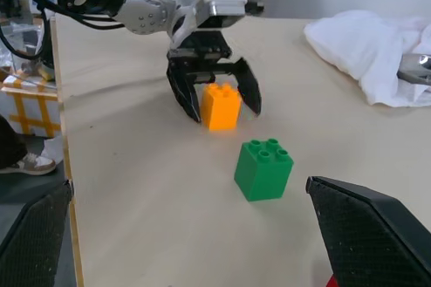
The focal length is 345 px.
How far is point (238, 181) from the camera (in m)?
0.295
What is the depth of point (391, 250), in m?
0.067
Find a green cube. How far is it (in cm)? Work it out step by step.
Position in the image: (263, 169)
Opposite edges: (255, 201), (271, 139)
Span in the image = sqrt((271 - 255)**2 + (201 - 139)**2) = 64 px
Real span ~ 5.2 cm
Distance from the camera = focal length * real span / span in the image = 345 * 5.2 / 64 = 28.0 cm
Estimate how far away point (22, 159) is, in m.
1.428
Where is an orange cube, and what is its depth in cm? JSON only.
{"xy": [222, 106], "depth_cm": 35.4}
